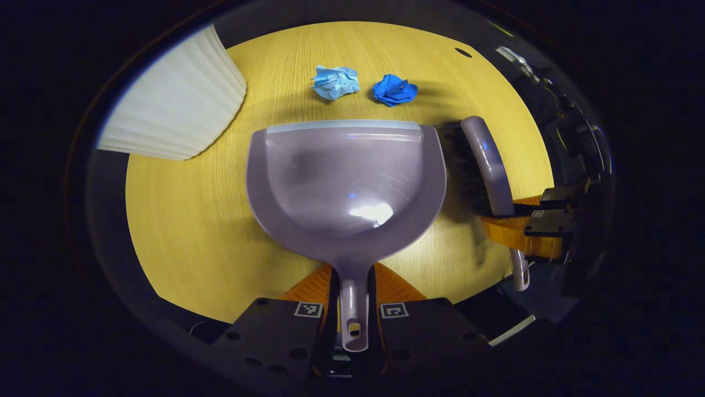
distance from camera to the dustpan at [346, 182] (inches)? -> 7
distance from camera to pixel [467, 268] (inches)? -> 9
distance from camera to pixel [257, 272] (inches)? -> 7
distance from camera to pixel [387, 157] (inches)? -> 7
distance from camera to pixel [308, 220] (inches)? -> 7
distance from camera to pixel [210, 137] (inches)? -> 6
